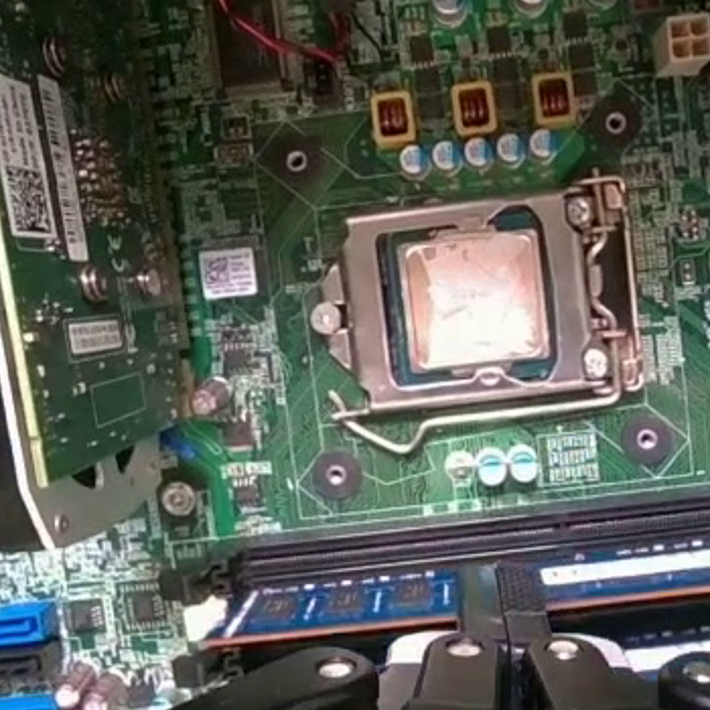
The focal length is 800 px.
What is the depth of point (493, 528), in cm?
18.9
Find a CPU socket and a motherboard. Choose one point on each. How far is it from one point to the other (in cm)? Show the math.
CPU socket: at (491, 305), depth ≈ 18.6 cm
Motherboard: at (400, 183), depth ≈ 18.8 cm
Offset across the image ≈ 3.6 cm
Depth offset = 18.8 − 18.6 = 0.2 cm
Distance = √(offset across the image² + depth offset²) = √(3.6² + 0.2²) = 3.6 cm
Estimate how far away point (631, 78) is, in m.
0.19
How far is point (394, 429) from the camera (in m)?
0.19
